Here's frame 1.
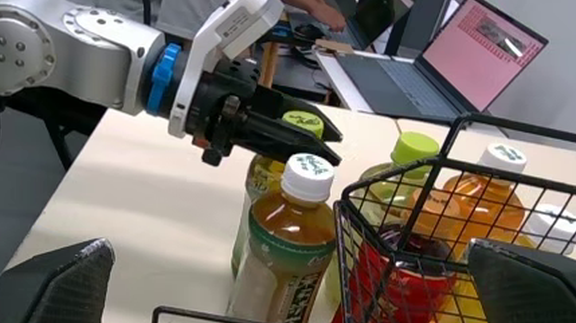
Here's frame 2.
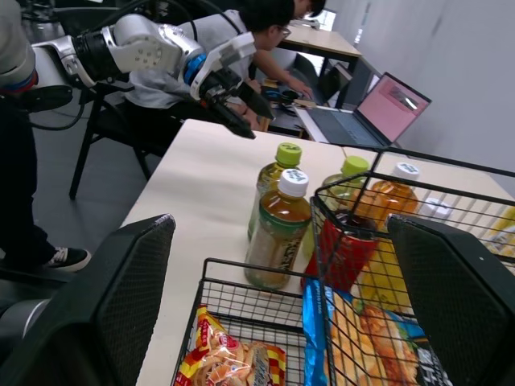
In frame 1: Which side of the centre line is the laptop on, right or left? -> Right
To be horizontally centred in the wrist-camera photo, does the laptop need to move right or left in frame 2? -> Left
